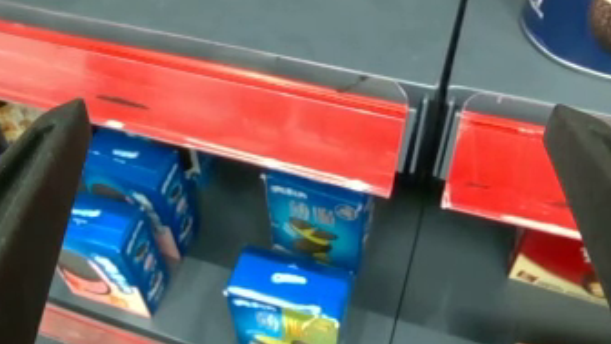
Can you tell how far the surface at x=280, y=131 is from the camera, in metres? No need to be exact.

Estimated at 0.26 metres.

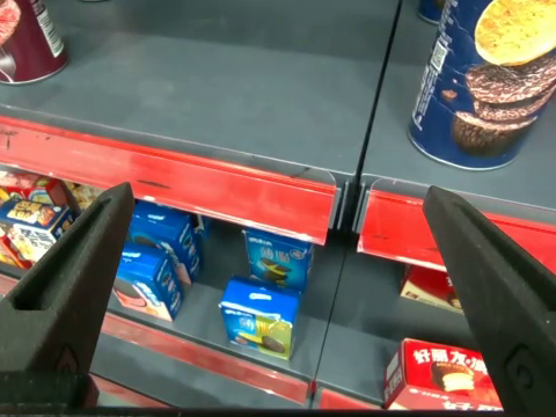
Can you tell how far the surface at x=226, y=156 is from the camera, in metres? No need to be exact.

Estimated at 0.26 metres.

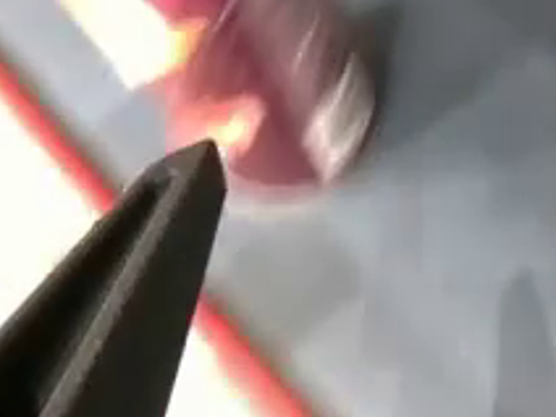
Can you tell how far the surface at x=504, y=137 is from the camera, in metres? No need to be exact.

Estimated at 0.30 metres.

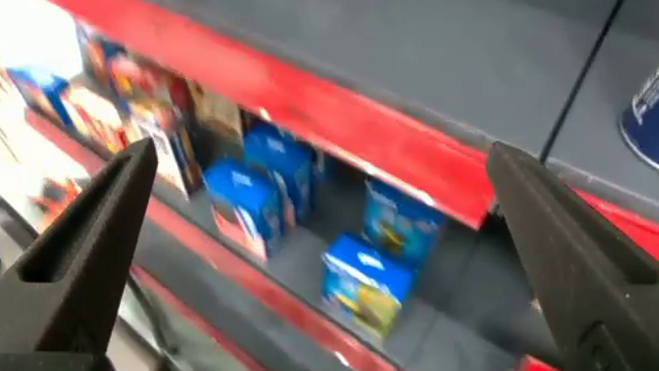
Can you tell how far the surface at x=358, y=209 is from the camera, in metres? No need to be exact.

Estimated at 0.66 metres.

